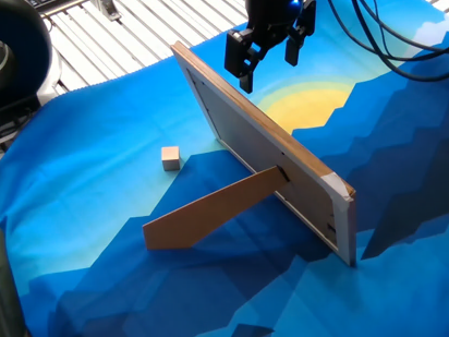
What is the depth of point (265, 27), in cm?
65.3
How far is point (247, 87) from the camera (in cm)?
71.5
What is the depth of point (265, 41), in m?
0.664
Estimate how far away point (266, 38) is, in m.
0.663
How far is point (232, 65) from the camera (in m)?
0.673
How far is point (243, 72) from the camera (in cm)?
68.8
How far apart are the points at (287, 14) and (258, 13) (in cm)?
3.5
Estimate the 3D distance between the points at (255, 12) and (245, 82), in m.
0.105
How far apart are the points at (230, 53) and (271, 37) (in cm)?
5.8
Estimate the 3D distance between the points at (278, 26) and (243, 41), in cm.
6.2
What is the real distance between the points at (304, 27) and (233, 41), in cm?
13.7
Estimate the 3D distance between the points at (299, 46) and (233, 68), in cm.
11.9
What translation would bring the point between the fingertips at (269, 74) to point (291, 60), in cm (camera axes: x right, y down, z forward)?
3.3, -2.4, 1.4
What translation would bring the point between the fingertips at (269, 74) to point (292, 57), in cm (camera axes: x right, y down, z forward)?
3.4, -2.7, 0.7
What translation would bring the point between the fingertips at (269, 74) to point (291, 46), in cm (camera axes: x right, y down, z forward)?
3.2, -4.1, -0.4
